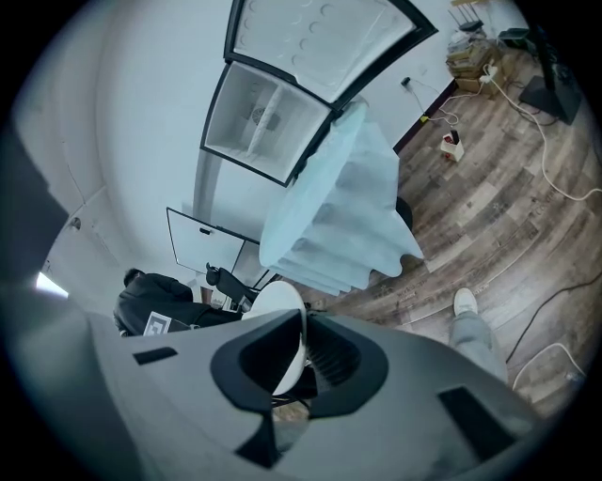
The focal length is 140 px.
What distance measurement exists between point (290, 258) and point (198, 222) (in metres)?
1.231

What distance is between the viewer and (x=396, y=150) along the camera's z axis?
3.280ft

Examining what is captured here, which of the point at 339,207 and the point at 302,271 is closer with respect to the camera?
the point at 339,207

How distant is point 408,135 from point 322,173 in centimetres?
121.8

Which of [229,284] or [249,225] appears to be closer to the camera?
[229,284]

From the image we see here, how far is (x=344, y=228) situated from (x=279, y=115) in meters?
0.646

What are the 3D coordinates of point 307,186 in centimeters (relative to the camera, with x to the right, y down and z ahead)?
(1.5, -18.3, 47.1)

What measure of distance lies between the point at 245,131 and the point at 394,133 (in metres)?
1.133

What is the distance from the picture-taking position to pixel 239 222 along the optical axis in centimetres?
147.7

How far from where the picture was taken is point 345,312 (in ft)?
3.407

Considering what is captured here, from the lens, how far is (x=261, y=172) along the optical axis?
0.590m

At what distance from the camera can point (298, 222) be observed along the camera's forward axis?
41.4 centimetres

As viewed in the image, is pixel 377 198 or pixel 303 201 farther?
pixel 303 201

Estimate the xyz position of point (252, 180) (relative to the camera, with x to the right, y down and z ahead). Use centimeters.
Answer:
(-43.5, -51.4, 114.9)

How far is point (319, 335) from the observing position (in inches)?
3.40

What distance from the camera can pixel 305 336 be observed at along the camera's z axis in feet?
0.328

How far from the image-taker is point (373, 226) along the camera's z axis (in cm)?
37.5
